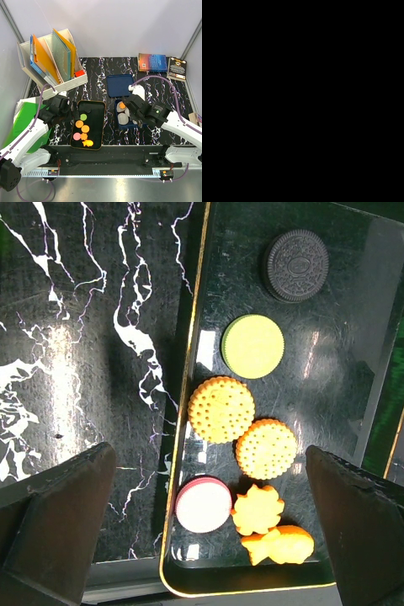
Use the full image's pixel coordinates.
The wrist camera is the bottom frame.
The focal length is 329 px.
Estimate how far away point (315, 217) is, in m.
0.227
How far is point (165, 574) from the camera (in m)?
0.252
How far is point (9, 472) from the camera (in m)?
0.223
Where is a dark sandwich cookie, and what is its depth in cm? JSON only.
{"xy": [295, 265], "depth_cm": 21.7}
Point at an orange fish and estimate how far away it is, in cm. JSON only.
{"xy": [280, 544], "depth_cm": 27.0}
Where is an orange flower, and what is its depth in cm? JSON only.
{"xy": [258, 509], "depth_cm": 25.7}
